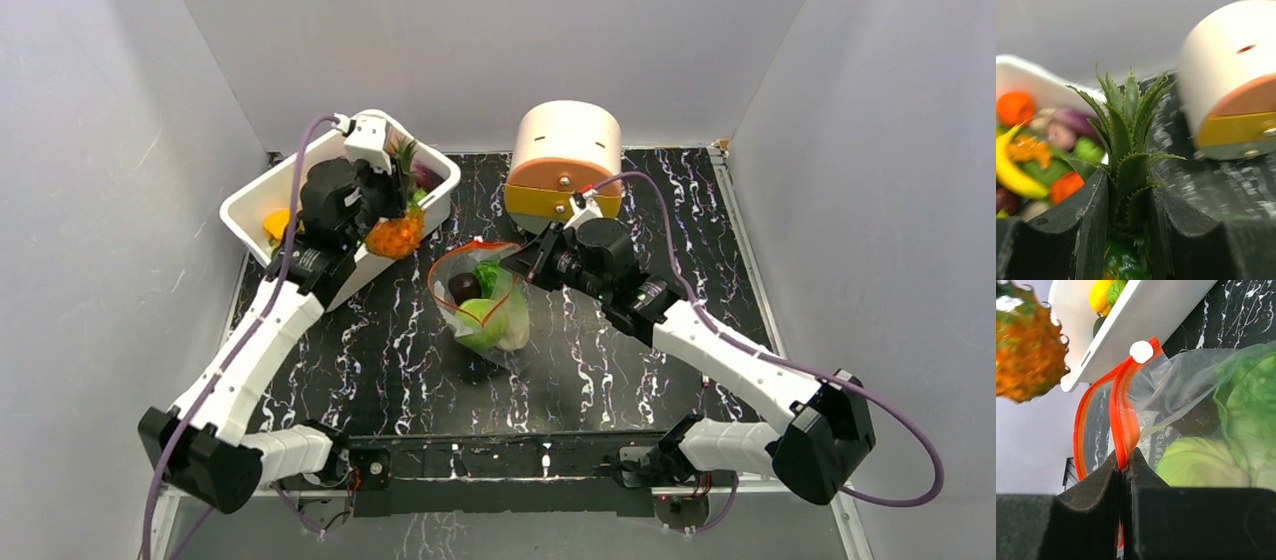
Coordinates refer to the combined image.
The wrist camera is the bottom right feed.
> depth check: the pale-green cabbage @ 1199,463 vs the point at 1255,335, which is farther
The point at 1255,335
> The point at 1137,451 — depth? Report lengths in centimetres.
Around 13.9 cm
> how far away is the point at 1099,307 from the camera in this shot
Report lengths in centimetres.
Around 59.6 cm
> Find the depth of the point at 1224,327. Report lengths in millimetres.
Around 383 mm
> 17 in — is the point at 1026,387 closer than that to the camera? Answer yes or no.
Yes
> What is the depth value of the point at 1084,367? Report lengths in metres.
Around 0.425 m
